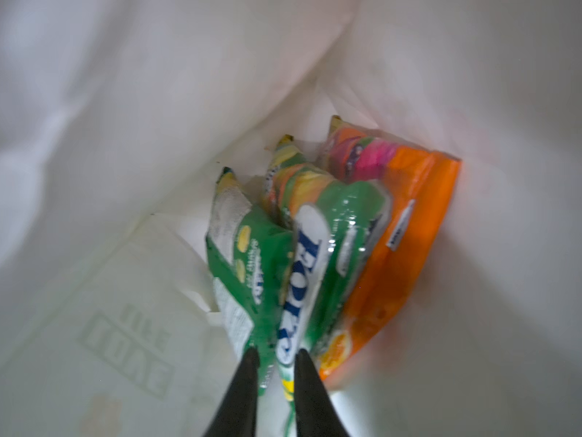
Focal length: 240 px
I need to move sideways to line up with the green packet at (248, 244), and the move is 16 millimetres to the left.
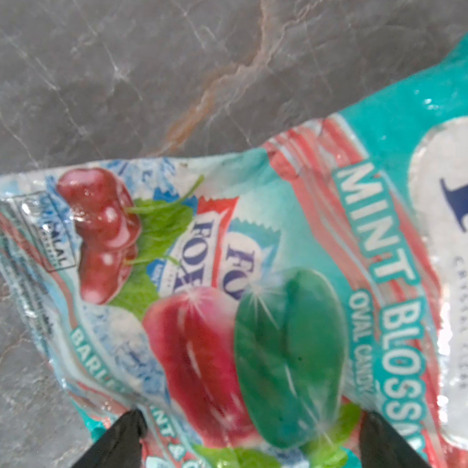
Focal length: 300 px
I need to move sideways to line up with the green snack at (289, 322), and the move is 10 millimetres to the right.
